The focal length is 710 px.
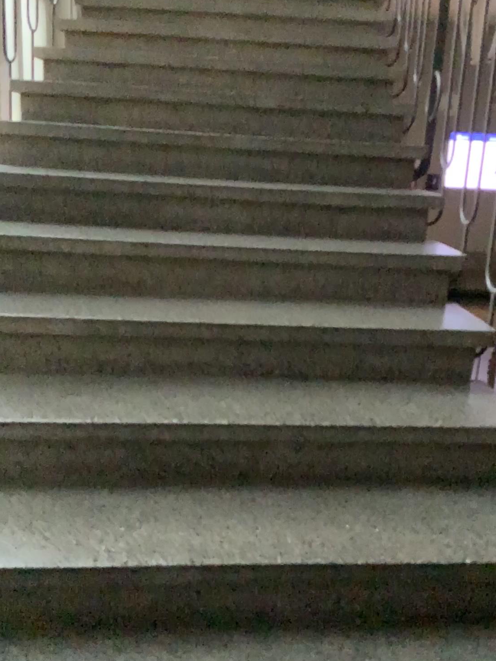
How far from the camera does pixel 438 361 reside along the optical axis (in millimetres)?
1932

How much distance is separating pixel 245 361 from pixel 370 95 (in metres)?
1.63

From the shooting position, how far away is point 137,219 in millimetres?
2320

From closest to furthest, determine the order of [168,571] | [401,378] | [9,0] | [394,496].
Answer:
[168,571], [394,496], [401,378], [9,0]

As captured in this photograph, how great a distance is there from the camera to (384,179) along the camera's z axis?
2.64 metres

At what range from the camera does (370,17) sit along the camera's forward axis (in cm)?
364

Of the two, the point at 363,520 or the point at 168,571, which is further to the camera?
the point at 363,520

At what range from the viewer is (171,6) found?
366cm

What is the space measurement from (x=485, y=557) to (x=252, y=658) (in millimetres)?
493

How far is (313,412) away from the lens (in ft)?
5.49

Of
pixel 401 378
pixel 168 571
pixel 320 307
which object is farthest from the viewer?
pixel 320 307

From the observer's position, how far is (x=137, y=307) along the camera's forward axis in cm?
190

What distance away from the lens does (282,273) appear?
216cm

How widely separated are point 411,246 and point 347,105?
965 millimetres

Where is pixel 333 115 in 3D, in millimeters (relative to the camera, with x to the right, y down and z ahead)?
(347, -872, 2855)

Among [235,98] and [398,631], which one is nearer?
[398,631]

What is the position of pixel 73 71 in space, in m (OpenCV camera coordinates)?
(-0.76, -1.13, 3.10)

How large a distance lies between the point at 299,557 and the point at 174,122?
1.94 meters

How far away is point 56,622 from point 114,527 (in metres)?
0.20

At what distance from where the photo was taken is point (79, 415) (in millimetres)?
1596

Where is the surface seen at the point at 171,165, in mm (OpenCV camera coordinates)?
(-276, -595, 2568)

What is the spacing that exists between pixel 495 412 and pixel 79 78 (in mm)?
2273

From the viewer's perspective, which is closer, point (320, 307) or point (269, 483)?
point (269, 483)
